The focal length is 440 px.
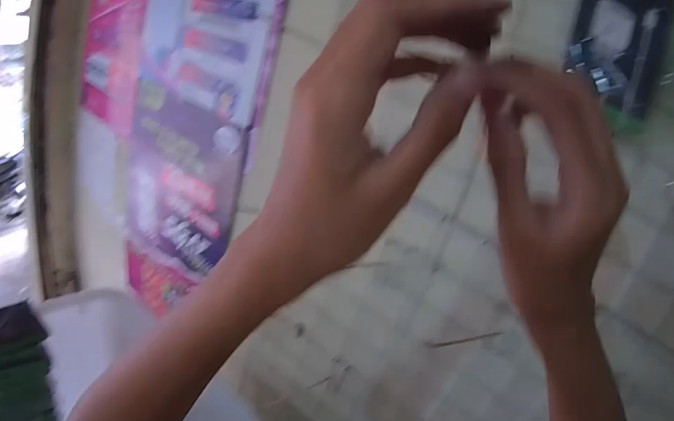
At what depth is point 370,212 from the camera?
0.156m

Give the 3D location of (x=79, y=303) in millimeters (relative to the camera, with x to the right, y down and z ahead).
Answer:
(-533, 194, 777)

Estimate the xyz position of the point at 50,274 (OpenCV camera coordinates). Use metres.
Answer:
(-1.086, 0.246, 1.389)

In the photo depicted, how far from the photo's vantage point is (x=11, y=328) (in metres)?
0.573

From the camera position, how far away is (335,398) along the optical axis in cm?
72.3

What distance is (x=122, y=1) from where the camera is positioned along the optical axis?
90.8cm

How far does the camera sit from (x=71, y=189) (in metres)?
1.272

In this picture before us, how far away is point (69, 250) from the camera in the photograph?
4.561 ft

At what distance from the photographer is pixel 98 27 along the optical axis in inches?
39.72

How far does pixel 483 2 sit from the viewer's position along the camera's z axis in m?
0.129

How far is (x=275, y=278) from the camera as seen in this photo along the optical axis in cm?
17.8

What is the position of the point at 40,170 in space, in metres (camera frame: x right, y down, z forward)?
(-0.988, -0.137, 1.211)
